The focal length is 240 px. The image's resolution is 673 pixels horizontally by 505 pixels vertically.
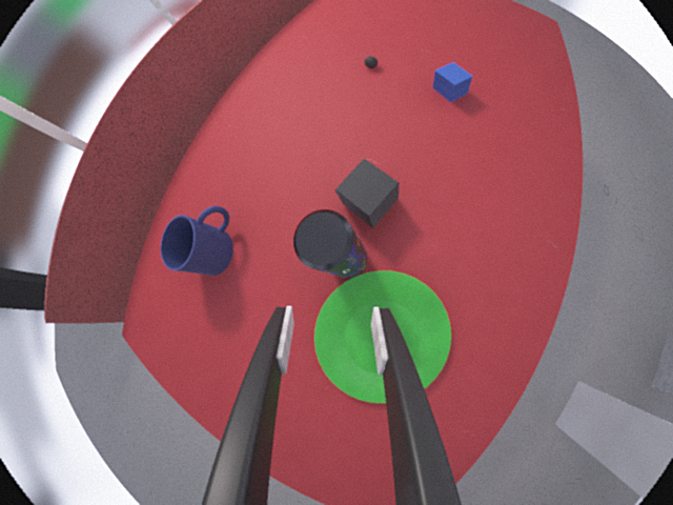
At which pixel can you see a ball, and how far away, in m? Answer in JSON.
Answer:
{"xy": [370, 62], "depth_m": 0.356}

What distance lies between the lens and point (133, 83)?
0.289 metres

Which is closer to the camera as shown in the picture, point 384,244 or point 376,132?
point 384,244

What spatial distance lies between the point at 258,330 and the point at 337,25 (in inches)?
27.45

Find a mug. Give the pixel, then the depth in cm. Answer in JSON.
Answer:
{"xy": [205, 247], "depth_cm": 31.0}

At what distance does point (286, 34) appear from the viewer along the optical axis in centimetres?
45.7

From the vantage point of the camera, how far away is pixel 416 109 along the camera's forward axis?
34.4cm

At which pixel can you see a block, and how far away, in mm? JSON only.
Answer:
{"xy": [368, 193], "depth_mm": 282}

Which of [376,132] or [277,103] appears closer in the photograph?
[376,132]

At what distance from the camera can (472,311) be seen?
28.4 centimetres

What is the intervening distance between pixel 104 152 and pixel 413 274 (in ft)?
2.038

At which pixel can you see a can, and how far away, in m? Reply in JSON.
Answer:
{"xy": [329, 244], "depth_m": 0.200}

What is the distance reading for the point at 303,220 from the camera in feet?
0.689

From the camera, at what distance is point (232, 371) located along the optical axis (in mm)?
345

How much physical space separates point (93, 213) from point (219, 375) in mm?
436

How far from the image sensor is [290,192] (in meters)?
0.368

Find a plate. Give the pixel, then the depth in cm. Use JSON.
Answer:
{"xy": [354, 337], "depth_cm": 31.0}

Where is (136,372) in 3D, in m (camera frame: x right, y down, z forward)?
(-1.698, 1.021, 1.404)

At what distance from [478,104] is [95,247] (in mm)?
833

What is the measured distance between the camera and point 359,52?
39.2cm

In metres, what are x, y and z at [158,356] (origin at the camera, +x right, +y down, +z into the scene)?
(-0.375, 0.218, 0.388)

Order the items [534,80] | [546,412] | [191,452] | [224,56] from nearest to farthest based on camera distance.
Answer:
[534,80] < [224,56] < [546,412] < [191,452]
